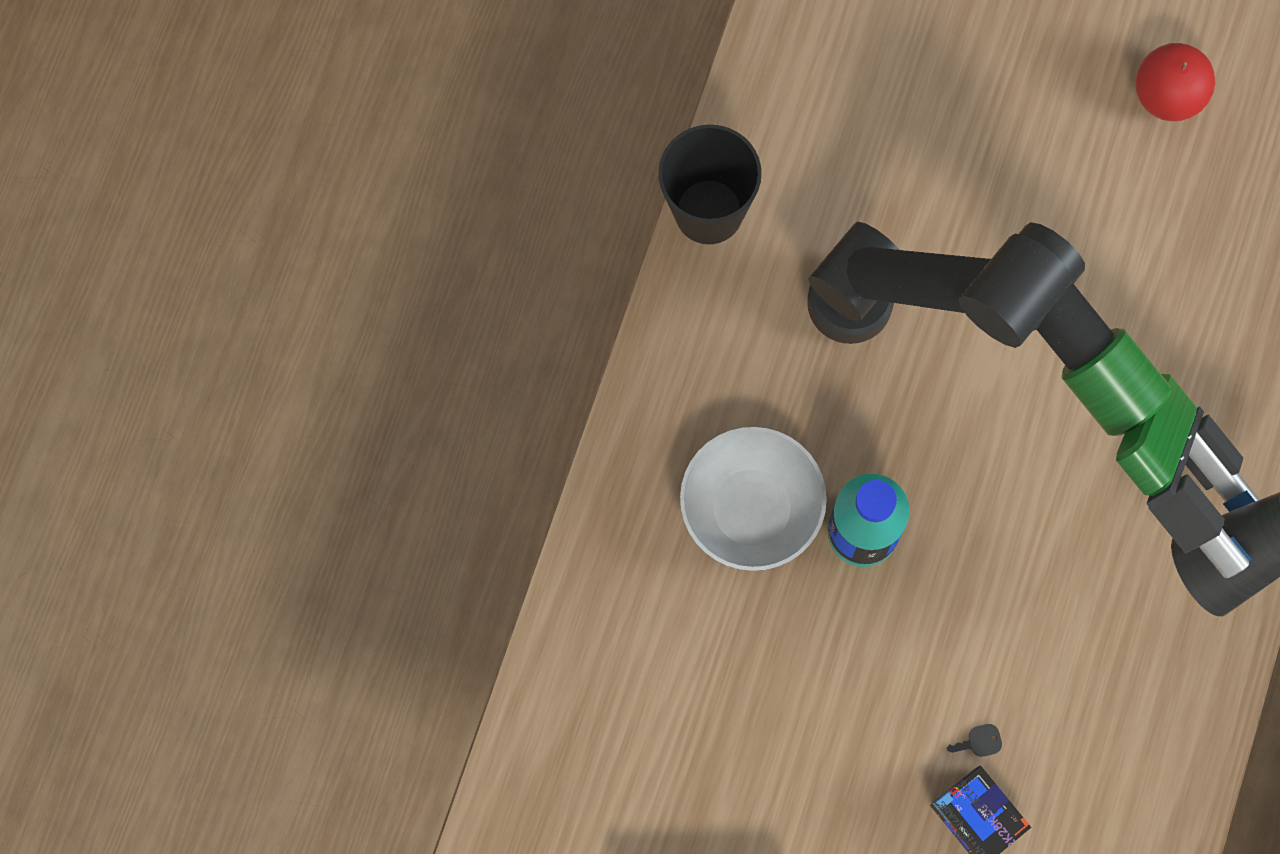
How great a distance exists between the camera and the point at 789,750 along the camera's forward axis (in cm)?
175.7

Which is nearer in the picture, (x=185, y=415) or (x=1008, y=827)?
(x=1008, y=827)

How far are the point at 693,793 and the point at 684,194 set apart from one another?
0.496m

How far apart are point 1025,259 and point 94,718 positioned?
1.322 m

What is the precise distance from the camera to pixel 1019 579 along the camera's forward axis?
1784mm

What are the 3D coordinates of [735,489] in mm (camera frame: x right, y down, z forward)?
(78, 51, 1801)

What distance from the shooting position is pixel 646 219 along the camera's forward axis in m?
2.531

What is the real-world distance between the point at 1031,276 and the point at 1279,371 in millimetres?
409

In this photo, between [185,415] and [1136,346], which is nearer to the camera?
[1136,346]

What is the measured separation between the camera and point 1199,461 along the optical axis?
1.653 m

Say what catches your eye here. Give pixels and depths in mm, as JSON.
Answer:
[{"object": "box", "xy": [980, 814], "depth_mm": 1698}, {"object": "cup", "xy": [709, 181], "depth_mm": 1861}]

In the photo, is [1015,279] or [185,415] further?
[185,415]

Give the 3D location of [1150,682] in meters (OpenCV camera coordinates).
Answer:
(0.406, 0.203, 1.763)

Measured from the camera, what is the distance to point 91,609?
96.23 inches

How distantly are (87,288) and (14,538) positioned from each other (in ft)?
0.972

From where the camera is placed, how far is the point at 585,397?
8.154 feet

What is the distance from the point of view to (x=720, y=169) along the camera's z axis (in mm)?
1838

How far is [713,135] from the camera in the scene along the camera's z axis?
1.785 meters
